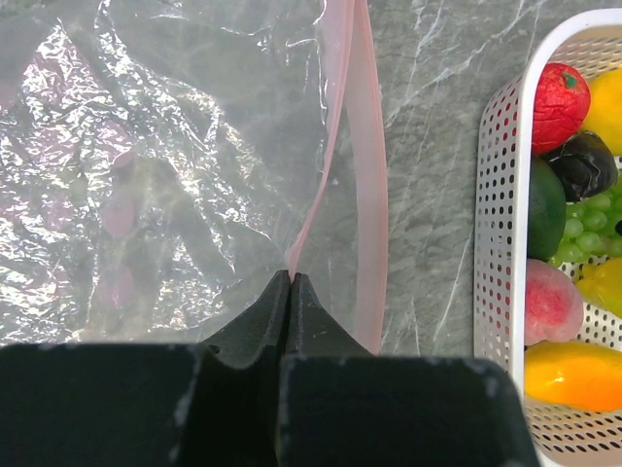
Query: Which of these is closer to the viewer: the surface at (518, 366) or the surface at (462, 329)?
Result: the surface at (518, 366)
Query: For the log: distance between the surface at (518, 366) and the surface at (555, 205)?
Result: 130mm
Query: The surface at (588, 410) from the surface at (417, 304), distance?
Result: 184mm
Query: How far is it from the surface at (469, 233) over to the surface at (92, 82)?
Result: 339mm
